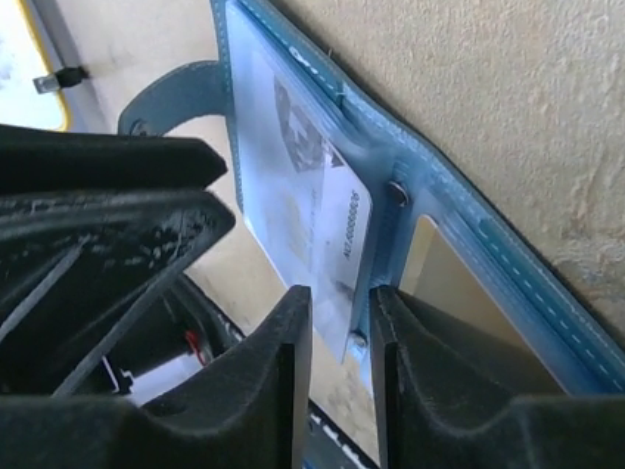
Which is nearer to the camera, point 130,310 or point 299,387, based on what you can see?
point 299,387

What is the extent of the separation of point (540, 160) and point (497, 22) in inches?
0.87

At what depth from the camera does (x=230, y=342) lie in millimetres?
414

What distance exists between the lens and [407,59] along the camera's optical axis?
10.9cm

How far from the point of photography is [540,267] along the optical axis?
0.10 meters

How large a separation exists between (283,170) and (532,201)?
0.256ft

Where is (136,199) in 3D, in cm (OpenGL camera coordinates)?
(-4.1, 0.8, -13.9)

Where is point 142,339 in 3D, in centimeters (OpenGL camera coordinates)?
(-14.1, -8.8, -48.9)

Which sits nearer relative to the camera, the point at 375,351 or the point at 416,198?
the point at 416,198

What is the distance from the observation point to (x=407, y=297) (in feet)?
0.45

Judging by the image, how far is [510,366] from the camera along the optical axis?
10.9cm

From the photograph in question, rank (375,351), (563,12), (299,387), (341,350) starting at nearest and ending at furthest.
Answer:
1. (563,12)
2. (299,387)
3. (375,351)
4. (341,350)

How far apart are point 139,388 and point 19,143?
377 millimetres

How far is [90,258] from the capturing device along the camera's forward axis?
0.465ft

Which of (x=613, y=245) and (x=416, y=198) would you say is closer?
(x=613, y=245)

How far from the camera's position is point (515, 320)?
10.0 centimetres

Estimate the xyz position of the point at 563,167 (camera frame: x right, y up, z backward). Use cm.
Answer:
(3.8, 1.0, -8.6)

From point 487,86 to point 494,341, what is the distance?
0.159ft

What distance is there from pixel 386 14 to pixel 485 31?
0.085 feet

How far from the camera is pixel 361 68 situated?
124mm

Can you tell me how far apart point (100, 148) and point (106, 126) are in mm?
403

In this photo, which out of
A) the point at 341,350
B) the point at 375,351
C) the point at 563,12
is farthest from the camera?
the point at 341,350

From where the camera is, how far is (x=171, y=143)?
6.34 inches
